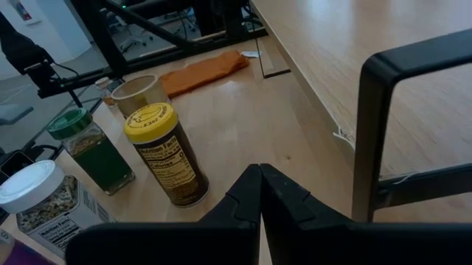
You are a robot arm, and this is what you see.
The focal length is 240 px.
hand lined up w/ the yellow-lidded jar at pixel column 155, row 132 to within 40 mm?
No.

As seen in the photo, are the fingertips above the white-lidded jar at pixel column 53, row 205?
Yes.

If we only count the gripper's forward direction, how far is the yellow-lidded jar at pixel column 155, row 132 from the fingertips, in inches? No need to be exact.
Close to 4 in.

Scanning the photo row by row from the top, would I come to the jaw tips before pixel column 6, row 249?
Yes.

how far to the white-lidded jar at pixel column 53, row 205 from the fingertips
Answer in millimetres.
About 181 mm.

